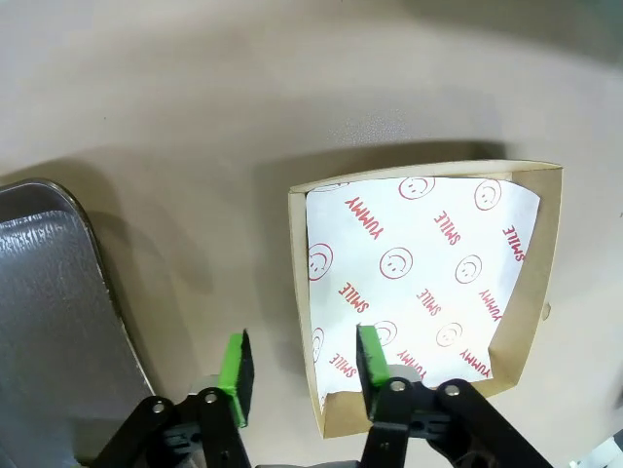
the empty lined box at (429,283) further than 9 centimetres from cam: yes
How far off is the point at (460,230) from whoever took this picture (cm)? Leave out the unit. 17.2
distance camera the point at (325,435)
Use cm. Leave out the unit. 17.7
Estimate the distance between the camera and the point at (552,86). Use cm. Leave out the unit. 15.2
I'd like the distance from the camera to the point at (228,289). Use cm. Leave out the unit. 17.2
